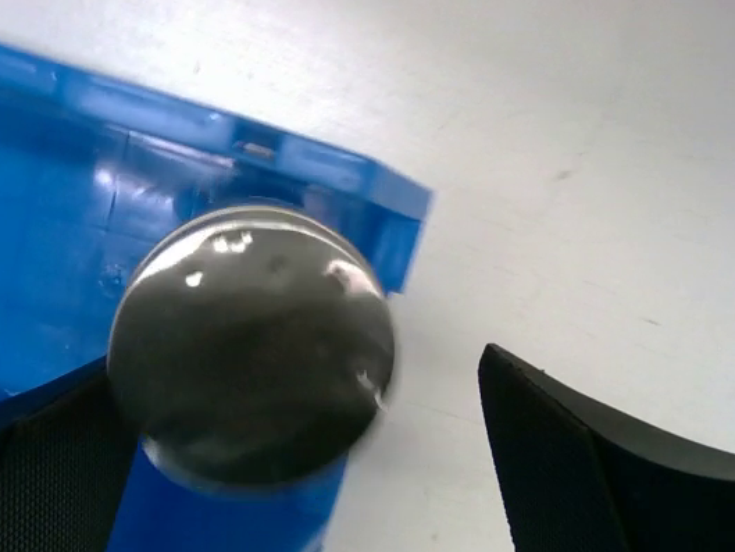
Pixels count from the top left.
Judging from the image, how far is point (712, 345) from point (204, 149) (metres)? Number only.

0.303

What's the distance between point (405, 276) and point (502, 228) (metres)? Number only.

0.086

Let me know the depth of point (204, 149). Use metres. Number only.

0.134

Point (72, 149) nearer to the lens than point (712, 345)? Yes or no?

yes

Between point (268, 412) and point (602, 171), what's the distance (metres)? Number only.

0.237

